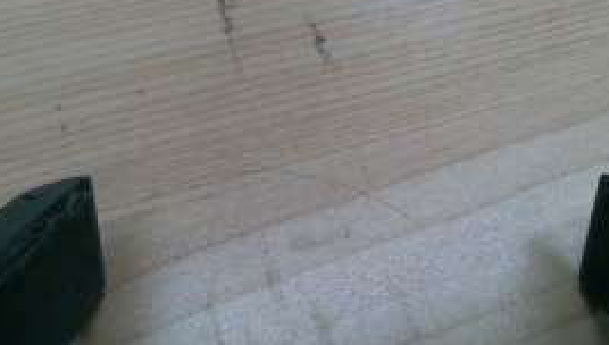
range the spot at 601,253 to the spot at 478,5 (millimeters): 73
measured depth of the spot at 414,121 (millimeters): 114
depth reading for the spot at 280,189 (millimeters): 106
